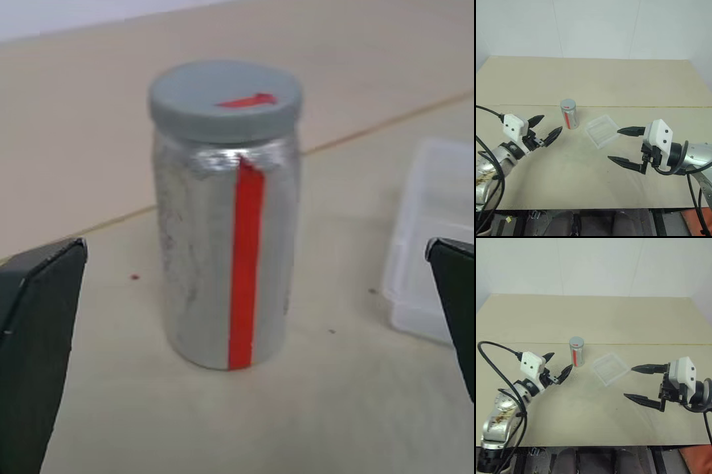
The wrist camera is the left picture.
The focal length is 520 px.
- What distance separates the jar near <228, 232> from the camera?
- Approx. 17.3 centimetres
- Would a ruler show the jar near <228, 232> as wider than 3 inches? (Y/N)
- N
